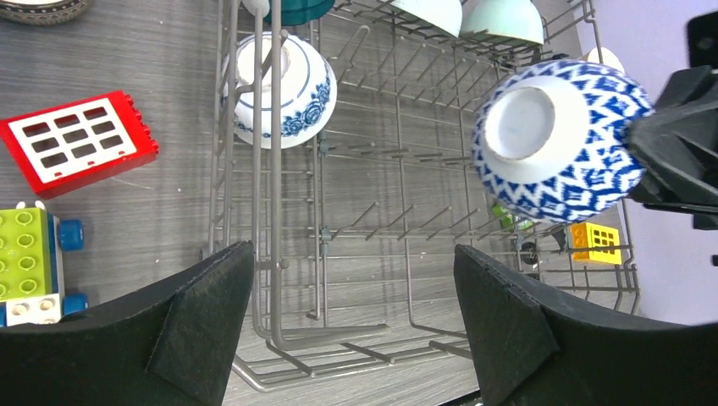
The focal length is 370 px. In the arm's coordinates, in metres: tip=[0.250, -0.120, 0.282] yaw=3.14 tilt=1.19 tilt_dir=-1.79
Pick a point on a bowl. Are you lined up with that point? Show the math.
Bowl: at (557, 167)
Going straight down, the gripper lands at: (235, 282)
Error right in the image ≈ 0.132 m
Error up in the image ≈ 0.056 m
Image right, in the arm's axes = (cos(yaw), sin(yaw)) = (cos(3.14), sin(3.14)) = (-1.000, 0.002)
Image up, in the arm's axes = (-sin(yaw), cos(yaw)) = (-0.002, -1.000)
Move = error right · image right + error up · image up = 0.132 · (-1.000, 0.002) + 0.056 · (-0.002, -1.000) = (-0.132, -0.056) m
Goal = tip + move = (0.250, -0.120) + (-0.132, -0.056) = (0.118, -0.176) m
Length of the move = √((-0.132)² + (-0.056)²) = 0.143 m
Lined up (within 0.02 m)? 0.143 ≥ 0.02, so no
